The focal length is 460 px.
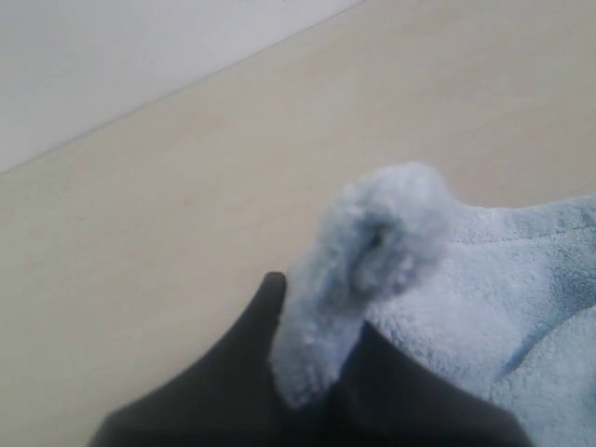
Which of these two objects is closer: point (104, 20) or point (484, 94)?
point (484, 94)

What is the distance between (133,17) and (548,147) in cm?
42.3

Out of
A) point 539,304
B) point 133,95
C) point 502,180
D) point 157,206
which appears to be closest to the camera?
point 539,304

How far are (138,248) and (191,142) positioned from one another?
13.6 centimetres

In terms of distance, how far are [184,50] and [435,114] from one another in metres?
0.306

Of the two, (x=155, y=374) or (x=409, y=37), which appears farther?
(x=409, y=37)

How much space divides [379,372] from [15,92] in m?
0.596

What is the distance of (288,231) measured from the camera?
38.3cm

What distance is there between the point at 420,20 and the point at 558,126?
0.206 meters

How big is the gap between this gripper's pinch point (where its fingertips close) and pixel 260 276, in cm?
25.0

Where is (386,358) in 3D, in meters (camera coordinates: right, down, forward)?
(0.015, 0.025, 0.075)

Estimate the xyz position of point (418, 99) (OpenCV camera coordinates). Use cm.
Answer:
(11.1, -9.4, 41.7)

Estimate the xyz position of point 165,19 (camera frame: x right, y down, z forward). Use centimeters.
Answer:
(-14.3, -20.1, 50.5)

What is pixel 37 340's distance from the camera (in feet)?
1.379

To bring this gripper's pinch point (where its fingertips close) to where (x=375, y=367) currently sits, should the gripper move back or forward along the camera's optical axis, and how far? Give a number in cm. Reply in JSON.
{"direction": "back", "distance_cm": 4.8}

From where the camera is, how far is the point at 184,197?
1.515 feet

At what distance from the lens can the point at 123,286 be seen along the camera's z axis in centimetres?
42.0

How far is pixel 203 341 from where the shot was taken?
0.353 metres

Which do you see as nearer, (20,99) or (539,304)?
(539,304)

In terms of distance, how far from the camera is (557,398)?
225 millimetres

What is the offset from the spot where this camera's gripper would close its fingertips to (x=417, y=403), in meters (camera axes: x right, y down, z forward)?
(0.014, -0.006, -0.061)

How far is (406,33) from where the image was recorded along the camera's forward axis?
1.580 ft

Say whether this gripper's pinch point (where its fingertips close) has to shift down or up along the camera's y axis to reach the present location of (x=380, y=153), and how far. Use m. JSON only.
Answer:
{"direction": "up", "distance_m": 0.075}

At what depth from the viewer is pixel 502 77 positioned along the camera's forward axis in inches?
15.51

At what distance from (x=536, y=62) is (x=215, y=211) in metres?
0.308

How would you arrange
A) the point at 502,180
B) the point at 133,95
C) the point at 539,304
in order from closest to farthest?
the point at 539,304 → the point at 502,180 → the point at 133,95

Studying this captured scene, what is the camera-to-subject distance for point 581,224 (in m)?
0.272
